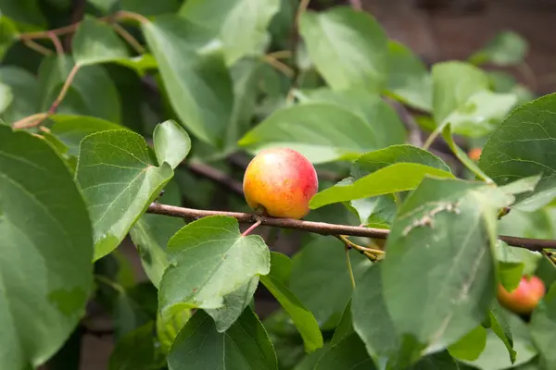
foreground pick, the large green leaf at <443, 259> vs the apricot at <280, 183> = large green leaf
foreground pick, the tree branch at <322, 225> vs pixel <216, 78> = tree branch at <322, 225>
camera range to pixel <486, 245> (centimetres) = 40
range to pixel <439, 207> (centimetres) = 40
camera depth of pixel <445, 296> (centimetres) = 39
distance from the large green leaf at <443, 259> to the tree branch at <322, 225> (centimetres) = 9
